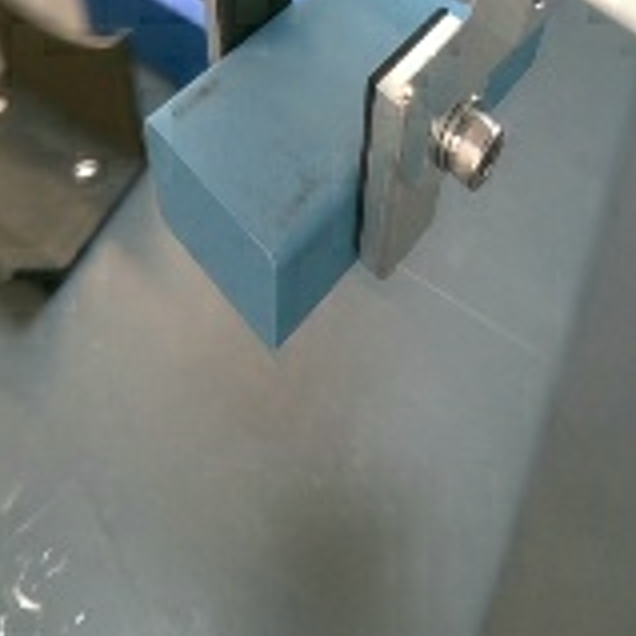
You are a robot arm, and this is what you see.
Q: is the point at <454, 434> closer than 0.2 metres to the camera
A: nope
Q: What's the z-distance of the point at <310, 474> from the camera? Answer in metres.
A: 0.301 metres
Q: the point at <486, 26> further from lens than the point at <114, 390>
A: nope
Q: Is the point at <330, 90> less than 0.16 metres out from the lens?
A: yep
